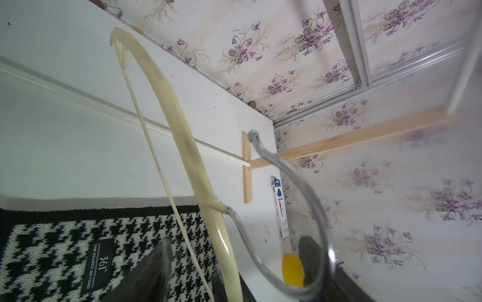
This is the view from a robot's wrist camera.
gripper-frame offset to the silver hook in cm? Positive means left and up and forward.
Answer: [-3.4, -0.2, -2.0]
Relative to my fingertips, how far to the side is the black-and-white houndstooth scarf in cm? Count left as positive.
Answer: 22.7
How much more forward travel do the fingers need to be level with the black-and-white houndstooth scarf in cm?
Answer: 7.0
